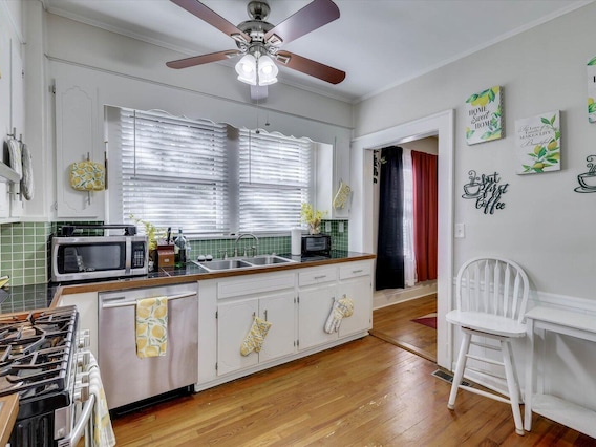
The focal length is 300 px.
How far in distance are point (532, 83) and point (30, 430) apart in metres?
3.12

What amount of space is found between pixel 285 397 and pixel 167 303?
110cm

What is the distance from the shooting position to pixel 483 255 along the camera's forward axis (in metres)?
2.44

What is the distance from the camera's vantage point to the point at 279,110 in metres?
3.07

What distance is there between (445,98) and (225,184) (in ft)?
7.16

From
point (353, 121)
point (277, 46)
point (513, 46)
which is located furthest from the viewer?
point (353, 121)

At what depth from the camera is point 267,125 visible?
300 cm

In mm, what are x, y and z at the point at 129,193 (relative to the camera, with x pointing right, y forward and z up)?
(-1410, 2477, 249)

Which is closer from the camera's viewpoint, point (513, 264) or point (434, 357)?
point (513, 264)

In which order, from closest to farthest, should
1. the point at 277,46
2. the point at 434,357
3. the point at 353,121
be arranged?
the point at 277,46, the point at 434,357, the point at 353,121

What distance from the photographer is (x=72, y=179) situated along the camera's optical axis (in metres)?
2.05

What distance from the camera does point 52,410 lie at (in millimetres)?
744

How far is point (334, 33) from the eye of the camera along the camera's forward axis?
2304mm

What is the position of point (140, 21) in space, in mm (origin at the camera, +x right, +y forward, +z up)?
(-1146, 2149, 1463)

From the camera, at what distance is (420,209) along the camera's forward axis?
15.3 ft

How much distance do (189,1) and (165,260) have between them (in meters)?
1.72

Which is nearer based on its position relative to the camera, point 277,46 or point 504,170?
point 277,46

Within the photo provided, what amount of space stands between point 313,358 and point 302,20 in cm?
264

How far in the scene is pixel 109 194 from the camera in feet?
7.76

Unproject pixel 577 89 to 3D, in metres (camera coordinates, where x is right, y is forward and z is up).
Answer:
(1.80, 1.96, 0.86)

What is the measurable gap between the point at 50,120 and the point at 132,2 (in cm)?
96

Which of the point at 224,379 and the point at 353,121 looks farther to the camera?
the point at 353,121

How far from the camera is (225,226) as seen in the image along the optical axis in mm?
2977
